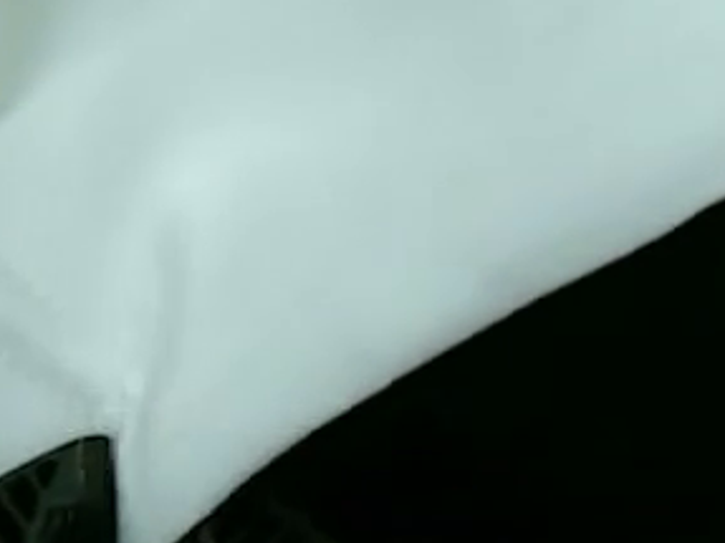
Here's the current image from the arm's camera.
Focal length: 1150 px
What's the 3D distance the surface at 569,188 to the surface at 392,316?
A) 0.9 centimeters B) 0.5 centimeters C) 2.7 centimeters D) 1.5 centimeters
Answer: C
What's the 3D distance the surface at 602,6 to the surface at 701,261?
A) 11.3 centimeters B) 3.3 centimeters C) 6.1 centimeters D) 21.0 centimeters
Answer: B
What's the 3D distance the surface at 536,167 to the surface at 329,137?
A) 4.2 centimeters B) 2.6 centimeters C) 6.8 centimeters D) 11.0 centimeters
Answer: B
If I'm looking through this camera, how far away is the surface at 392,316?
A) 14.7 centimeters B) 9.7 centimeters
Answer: A
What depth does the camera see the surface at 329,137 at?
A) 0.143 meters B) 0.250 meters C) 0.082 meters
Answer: A
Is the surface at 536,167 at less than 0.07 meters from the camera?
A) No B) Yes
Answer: A
